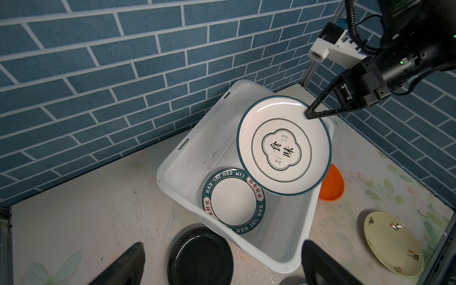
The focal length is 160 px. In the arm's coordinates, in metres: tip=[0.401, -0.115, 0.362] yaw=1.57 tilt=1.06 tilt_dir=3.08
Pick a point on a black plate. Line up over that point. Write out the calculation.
Black plate: at (201, 257)
Where the gripper would land: (206, 266)
Error right in the picture ≈ -0.012 m
Error up in the picture ≈ 0.018 m
Picture right, in the arm's axes = (cos(yaw), sin(yaw)) = (cos(1.57), sin(1.57)) = (0.001, 1.000)
Picture up, in the arm's axes = (-sin(yaw), cos(yaw)) = (-1.000, 0.001)
Move = error right · picture right + error up · picture up = -0.012 · (0.001, 1.000) + 0.018 · (-1.000, 0.001) = (-0.018, -0.012) m
New position = tip + move = (0.401, -0.115) + (-0.018, -0.012) = (0.383, -0.127) m
Distance to move = √((-0.018)² + (-0.012)²) = 0.022 m
Lined up to begin with (within 0.02 m)? 0.022 ≥ 0.02, so no
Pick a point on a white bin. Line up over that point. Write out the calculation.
White bin: at (188, 158)
Where the gripper would land: (206, 266)
Error right in the picture ≈ -0.056 m
Error up in the picture ≈ 0.206 m
Picture right, in the arm's axes = (cos(yaw), sin(yaw)) = (cos(1.57), sin(1.57)) = (0.001, 1.000)
Picture up, in the arm's axes = (-sin(yaw), cos(yaw)) = (-1.000, 0.001)
Move = error right · picture right + error up · picture up = -0.056 · (0.001, 1.000) + 0.206 · (-1.000, 0.001) = (-0.206, -0.056) m
New position = tip + move = (0.401, -0.115) + (-0.206, -0.056) = (0.195, -0.171) m
Distance to move = √((-0.206)² + (-0.056)²) = 0.213 m
Lined up to begin with (within 0.02 m)? 0.213 ≥ 0.02, so no
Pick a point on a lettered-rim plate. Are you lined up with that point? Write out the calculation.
Lettered-rim plate: at (233, 201)
Where the gripper would land: (206, 266)
Error right in the picture ≈ 0.070 m
Error up in the picture ≈ 0.143 m
Picture right, in the arm's axes = (cos(yaw), sin(yaw)) = (cos(1.57), sin(1.57)) = (0.001, 1.000)
Picture up, in the arm's axes = (-sin(yaw), cos(yaw)) = (-1.000, 0.001)
Move = error right · picture right + error up · picture up = 0.070 · (0.001, 1.000) + 0.143 · (-1.000, 0.001) = (-0.143, 0.070) m
New position = tip + move = (0.401, -0.115) + (-0.143, 0.070) = (0.258, -0.045) m
Distance to move = √((-0.143)² + 0.070²) = 0.159 m
Lined up (within 0.02 m)? 0.159 ≥ 0.02, so no
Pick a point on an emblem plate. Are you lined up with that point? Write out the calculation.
Emblem plate: at (284, 145)
Where the gripper would land: (206, 266)
Error right in the picture ≈ 0.135 m
Error up in the picture ≈ 0.173 m
Picture right, in the arm's axes = (cos(yaw), sin(yaw)) = (cos(1.57), sin(1.57)) = (0.001, 1.000)
Picture up, in the arm's axes = (-sin(yaw), cos(yaw)) = (-1.000, 0.001)
Move = error right · picture right + error up · picture up = 0.135 · (0.001, 1.000) + 0.173 · (-1.000, 0.001) = (-0.173, 0.135) m
New position = tip + move = (0.401, -0.115) + (-0.173, 0.135) = (0.228, 0.020) m
Distance to move = √((-0.173)² + 0.135²) = 0.219 m
Lined up (within 0.02 m)? 0.219 ≥ 0.02, so no
